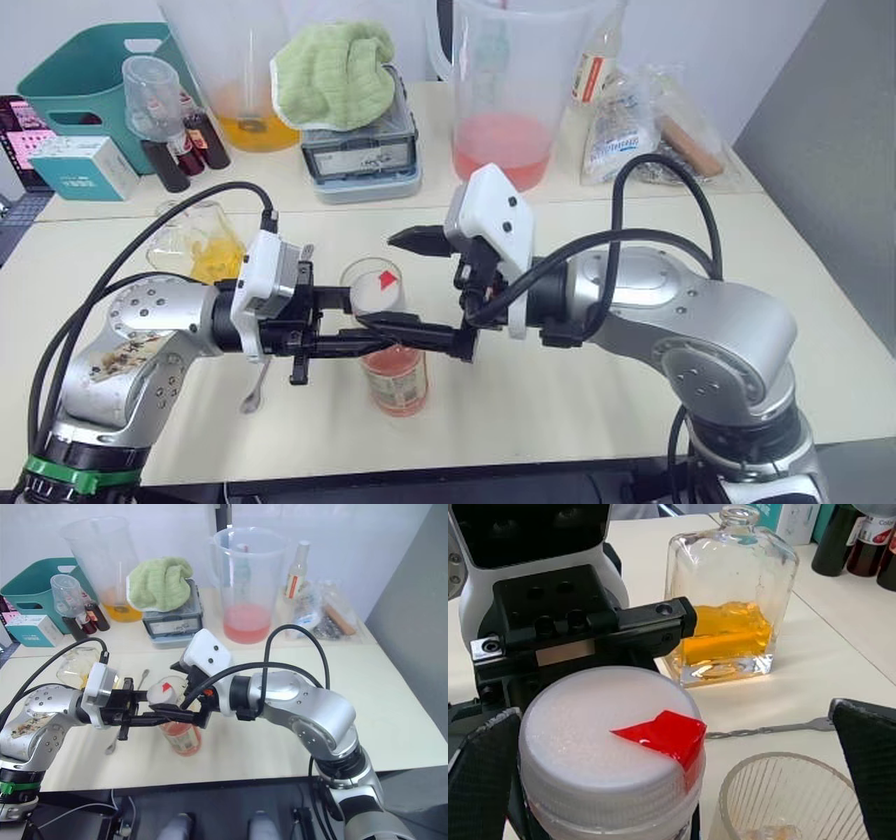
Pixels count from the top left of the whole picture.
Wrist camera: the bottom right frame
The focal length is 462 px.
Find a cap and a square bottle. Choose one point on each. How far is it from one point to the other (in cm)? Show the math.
Cap: pixel (610, 742), depth ≈ 9.6 cm
Square bottle: pixel (729, 601), depth ≈ 37.5 cm
Offset across the image ≈ 11.6 cm
Depth offset = 37.5 − 9.6 = 27.9 cm
Straight-line distance = √(offset across the image² + depth offset²) = √(11.6² + 27.9²) = 30.2 cm
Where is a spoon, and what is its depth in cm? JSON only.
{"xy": [774, 729], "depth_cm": 37.3}
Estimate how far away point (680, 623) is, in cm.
14.2
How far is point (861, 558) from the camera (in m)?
0.55
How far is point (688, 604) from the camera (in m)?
0.14
